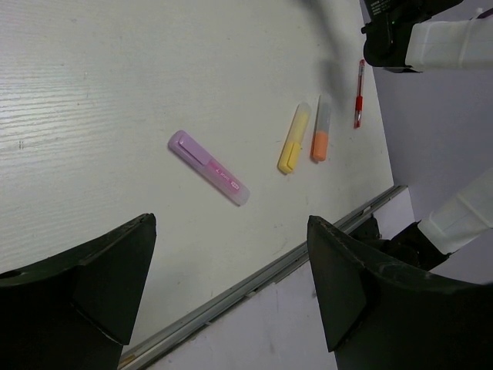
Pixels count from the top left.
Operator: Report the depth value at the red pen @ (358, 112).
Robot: 57.7cm from the camera.
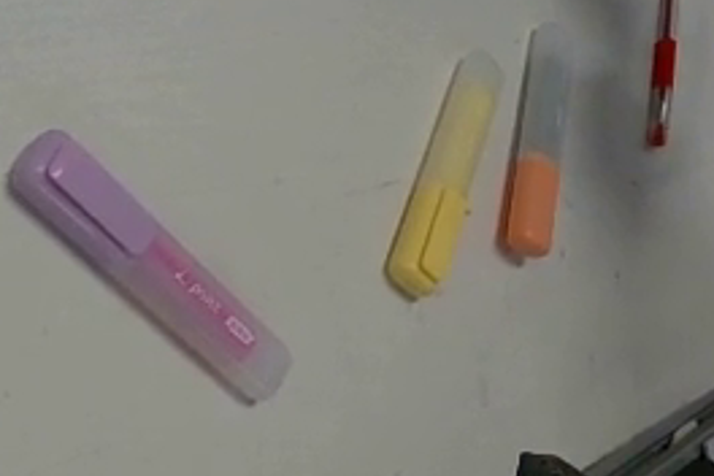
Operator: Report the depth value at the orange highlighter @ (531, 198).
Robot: 47.9cm from the camera.
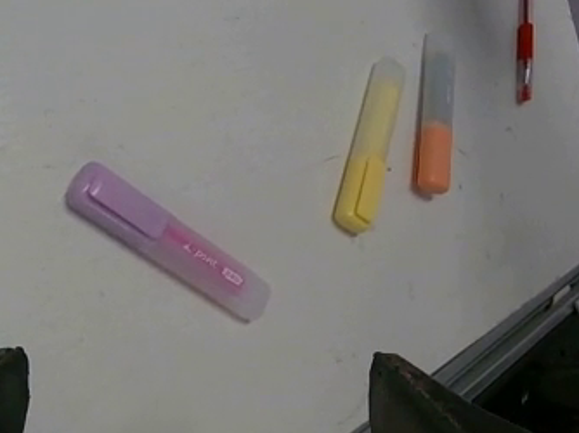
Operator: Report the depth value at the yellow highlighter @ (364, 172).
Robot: 40.6cm from the camera.
